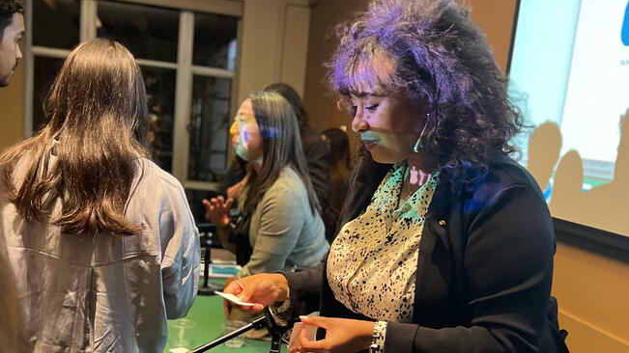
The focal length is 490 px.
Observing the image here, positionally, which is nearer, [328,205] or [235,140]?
[235,140]

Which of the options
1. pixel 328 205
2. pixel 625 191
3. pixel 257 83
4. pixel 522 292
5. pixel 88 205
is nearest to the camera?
pixel 522 292

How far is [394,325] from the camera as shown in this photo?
821 millimetres

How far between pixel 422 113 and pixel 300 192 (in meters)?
1.22

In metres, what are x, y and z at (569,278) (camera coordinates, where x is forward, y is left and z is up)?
(1.84, -0.98, -0.39)

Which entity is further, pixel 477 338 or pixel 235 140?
pixel 235 140

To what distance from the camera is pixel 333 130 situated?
3.31m

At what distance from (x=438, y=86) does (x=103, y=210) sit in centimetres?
81

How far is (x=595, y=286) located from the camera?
1707mm

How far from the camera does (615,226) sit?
160 cm

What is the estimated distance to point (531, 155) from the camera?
2062 millimetres

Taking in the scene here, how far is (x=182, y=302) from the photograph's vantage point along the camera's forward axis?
1339mm

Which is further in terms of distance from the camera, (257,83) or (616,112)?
(257,83)

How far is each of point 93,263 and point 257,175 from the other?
107 centimetres

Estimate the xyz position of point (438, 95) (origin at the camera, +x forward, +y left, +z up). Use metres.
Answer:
(0.90, -0.23, 0.15)

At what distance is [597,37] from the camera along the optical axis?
69.4 inches

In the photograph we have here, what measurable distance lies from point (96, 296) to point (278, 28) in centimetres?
497

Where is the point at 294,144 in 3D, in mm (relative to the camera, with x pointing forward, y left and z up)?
(2202, 91, 146)

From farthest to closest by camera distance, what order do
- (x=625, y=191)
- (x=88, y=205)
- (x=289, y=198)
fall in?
(x=289, y=198) → (x=625, y=191) → (x=88, y=205)

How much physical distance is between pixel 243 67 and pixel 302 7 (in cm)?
101

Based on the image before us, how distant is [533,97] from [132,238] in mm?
1731

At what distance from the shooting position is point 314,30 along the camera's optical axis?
5.55 metres

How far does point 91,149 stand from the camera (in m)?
1.18
